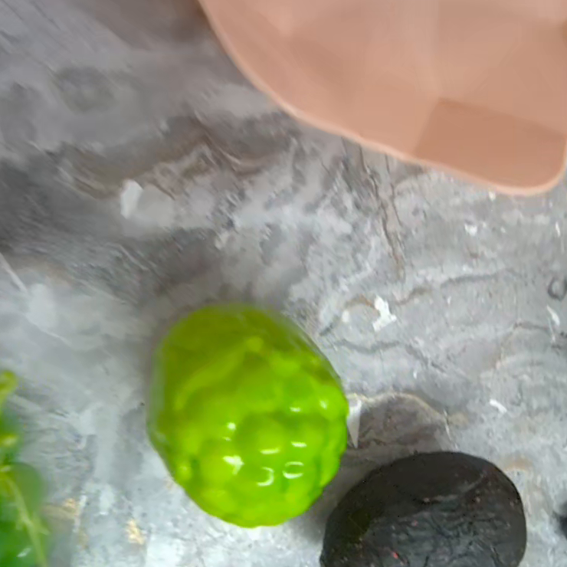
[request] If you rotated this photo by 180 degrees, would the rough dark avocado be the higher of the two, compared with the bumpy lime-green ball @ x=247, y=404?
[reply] Yes
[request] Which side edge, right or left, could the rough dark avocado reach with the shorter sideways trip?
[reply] Right
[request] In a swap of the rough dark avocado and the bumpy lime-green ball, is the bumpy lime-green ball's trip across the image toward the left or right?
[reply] Right
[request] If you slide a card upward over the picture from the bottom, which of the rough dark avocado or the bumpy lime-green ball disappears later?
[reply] The bumpy lime-green ball
